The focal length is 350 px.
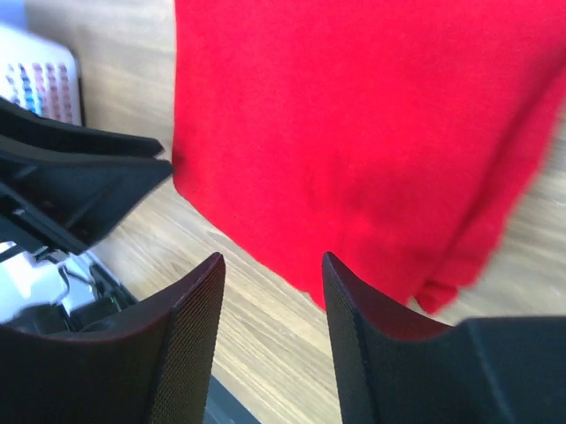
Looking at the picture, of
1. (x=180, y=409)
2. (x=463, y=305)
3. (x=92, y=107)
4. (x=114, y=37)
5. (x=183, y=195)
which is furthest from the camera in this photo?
(x=92, y=107)

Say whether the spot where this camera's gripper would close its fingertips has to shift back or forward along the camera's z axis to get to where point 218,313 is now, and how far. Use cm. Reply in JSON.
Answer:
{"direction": "back", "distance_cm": 1.9}

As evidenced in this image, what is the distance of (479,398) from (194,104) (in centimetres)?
25.0

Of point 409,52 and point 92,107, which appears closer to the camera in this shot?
point 409,52

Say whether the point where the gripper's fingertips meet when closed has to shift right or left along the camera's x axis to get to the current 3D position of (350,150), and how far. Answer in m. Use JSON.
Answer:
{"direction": "right", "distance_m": 0.040}

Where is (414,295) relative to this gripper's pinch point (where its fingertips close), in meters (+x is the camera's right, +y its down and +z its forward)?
(0.073, 0.023, 0.034)

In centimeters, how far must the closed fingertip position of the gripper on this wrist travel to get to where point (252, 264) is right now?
14.7

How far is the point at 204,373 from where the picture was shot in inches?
4.22

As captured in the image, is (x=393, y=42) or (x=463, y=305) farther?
(x=463, y=305)

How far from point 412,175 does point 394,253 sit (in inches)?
1.60

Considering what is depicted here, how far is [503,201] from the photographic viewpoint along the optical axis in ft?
0.482

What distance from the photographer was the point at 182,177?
281 millimetres

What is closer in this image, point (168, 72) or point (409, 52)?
point (409, 52)

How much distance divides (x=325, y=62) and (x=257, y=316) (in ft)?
0.706

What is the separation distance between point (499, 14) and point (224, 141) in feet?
0.549

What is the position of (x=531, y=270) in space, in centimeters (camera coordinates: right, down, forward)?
(11.3, 2.6, 15.9)

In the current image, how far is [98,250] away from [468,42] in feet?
1.787

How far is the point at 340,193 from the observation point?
0.190 m

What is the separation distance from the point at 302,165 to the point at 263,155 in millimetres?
30

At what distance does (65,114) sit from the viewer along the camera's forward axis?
1.366 ft

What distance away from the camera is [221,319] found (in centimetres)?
34.8

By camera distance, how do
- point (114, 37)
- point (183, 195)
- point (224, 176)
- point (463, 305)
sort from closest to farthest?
point (463, 305)
point (224, 176)
point (183, 195)
point (114, 37)

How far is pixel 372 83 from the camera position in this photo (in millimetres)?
168

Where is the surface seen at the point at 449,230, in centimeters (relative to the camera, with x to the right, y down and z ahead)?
(7.5, 0.7, 15.7)

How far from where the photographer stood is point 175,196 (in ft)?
1.131

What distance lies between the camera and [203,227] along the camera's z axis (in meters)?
0.326

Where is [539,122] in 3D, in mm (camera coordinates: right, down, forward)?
(99, -36, 134)
